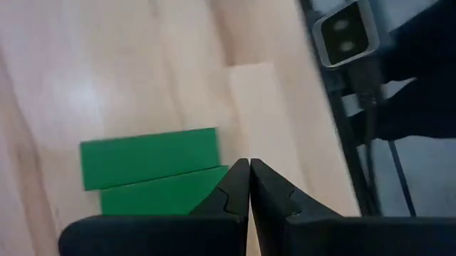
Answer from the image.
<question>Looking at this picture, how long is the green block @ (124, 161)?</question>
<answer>3.0 in</answer>
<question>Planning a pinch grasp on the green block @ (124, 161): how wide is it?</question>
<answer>1.0 in</answer>
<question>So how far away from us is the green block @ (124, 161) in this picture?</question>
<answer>5.1 in</answer>
